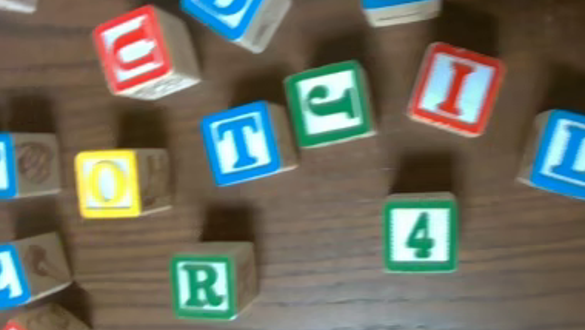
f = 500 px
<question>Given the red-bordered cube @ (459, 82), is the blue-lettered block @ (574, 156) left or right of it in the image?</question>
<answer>right</answer>
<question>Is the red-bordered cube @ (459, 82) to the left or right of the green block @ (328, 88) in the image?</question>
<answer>right</answer>
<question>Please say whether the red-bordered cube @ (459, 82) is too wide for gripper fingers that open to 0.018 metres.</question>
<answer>yes</answer>
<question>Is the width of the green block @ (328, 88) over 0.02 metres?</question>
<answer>yes</answer>
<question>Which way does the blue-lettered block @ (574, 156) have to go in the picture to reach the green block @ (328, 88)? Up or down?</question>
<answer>up</answer>
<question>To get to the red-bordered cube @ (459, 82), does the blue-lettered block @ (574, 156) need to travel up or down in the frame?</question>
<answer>up</answer>
